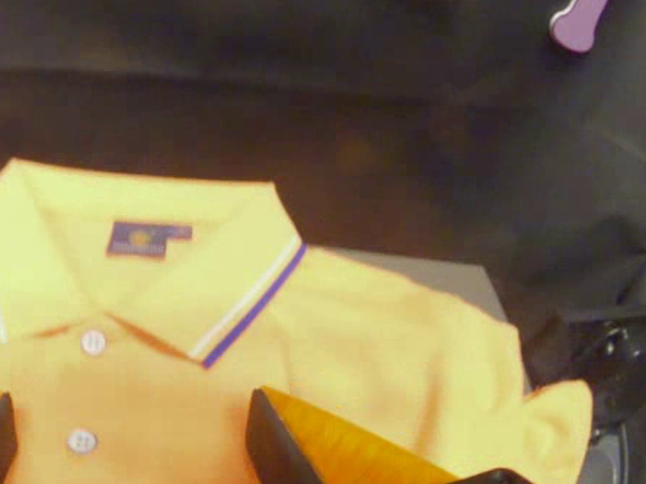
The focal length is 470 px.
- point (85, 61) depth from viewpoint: 44.9cm
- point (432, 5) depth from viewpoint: 50.1cm
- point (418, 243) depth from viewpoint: 77.7cm
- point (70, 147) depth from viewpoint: 52.1cm
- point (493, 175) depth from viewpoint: 72.0cm
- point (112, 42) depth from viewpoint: 44.2cm
